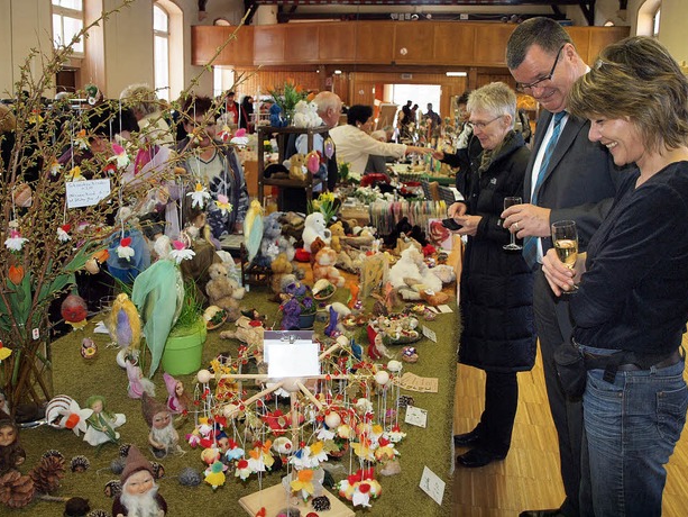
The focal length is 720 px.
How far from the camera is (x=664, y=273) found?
1.46m

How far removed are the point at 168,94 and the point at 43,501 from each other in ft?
43.4

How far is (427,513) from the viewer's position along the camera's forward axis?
1.48 meters

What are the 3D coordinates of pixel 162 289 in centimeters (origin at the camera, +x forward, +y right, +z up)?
(196, -50, -8)

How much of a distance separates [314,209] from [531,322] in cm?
137

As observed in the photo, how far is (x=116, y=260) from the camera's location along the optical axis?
8.09ft

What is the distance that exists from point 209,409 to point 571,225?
920mm

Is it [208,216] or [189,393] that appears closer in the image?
[189,393]

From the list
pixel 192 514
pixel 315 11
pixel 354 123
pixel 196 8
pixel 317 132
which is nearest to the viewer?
pixel 192 514

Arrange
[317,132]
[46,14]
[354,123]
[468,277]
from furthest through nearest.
[46,14] → [354,123] → [317,132] → [468,277]

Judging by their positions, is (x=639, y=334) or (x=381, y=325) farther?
(x=381, y=325)

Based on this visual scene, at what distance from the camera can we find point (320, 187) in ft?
13.5

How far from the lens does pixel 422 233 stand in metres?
3.77

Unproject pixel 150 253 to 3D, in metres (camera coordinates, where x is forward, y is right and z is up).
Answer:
(2.58, -0.69, 0.02)

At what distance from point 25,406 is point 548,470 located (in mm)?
2143

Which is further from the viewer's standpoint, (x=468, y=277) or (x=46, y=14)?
(x=46, y=14)

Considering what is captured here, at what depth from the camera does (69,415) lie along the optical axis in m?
1.70

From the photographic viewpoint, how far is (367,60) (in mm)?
13522

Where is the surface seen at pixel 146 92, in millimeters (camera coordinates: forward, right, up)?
(1658, -457, 383)

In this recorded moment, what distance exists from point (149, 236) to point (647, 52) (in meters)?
2.15

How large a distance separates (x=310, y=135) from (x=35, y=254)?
89.8 inches

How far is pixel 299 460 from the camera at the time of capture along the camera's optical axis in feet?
4.31

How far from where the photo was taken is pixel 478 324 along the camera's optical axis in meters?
2.82
